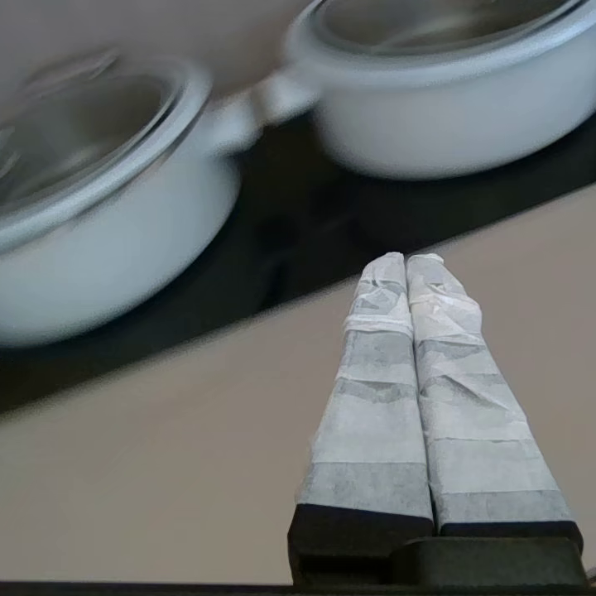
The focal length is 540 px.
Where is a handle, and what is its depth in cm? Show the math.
Pixel: (81, 67)
Opposite edges: (23, 84), (120, 57)
Size in the image = √((120 - 23)² + (84 - 57)²) = 101 px
Actual size ≈ 12.7 cm
Distance from the camera = focal length × actual size / size in the image = 540 × 12.7 / 101 = 67.9 cm
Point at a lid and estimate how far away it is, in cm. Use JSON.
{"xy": [390, 63], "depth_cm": 46.3}
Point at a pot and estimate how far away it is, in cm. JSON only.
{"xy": [59, 212], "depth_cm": 42.3}
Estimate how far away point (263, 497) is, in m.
0.333
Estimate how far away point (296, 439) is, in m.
0.355
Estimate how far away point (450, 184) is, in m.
0.527
